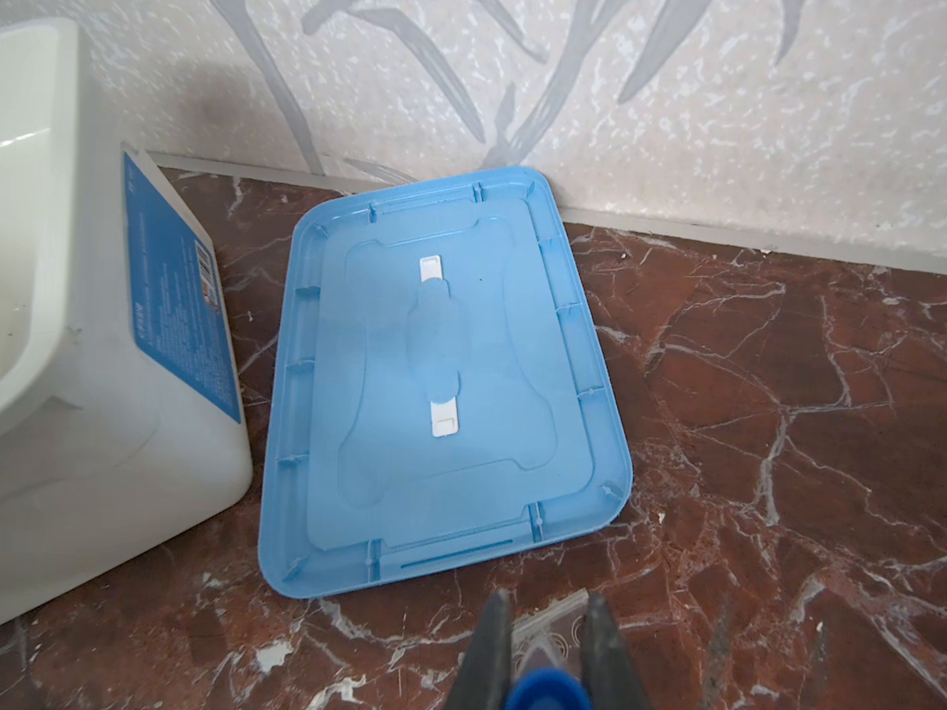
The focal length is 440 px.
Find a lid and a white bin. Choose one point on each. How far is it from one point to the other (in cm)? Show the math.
Lid: pixel (449, 454), depth: about 31.4 cm
White bin: pixel (83, 454), depth: about 20.2 cm
Offset across the image: about 14.6 cm
Depth offset = 31.4 - 20.2 = 11.2 cm
Distance = sqrt(offset across the image^2 + depth offset^2) = sqrt(14.6^2 + 11.2^2) = 18.4 cm
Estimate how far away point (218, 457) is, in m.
0.279
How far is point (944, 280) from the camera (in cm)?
37.0
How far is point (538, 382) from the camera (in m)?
0.338
